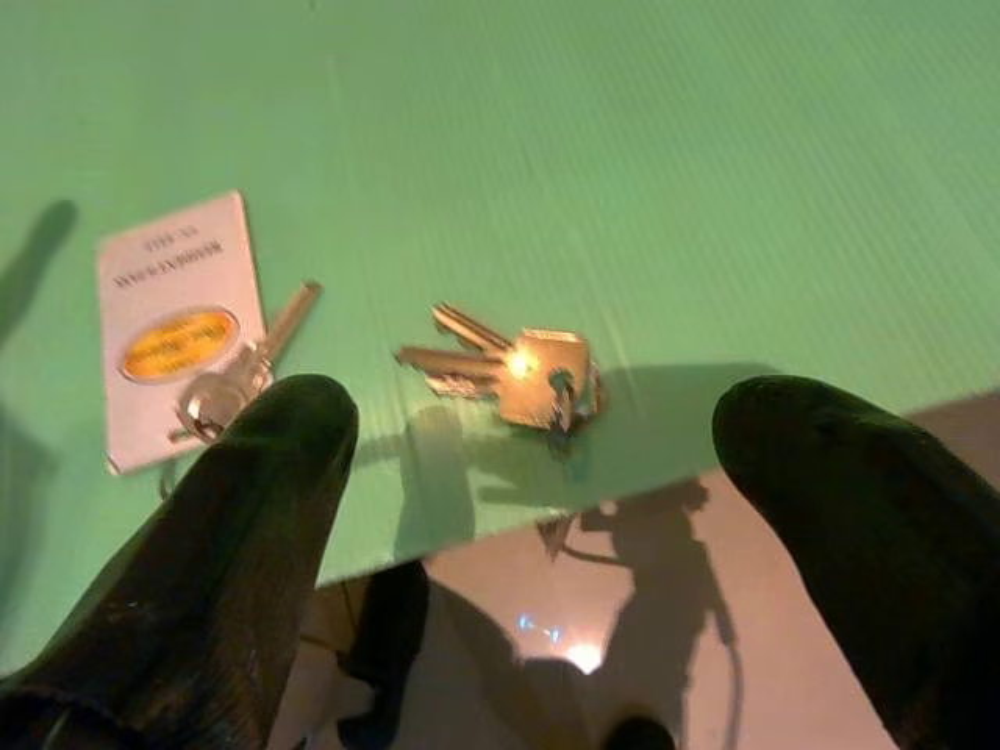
Query: camera to the yellow oval label distance pls
A rough figure will do. Tell me briefly.
Result: Close to 19 cm.
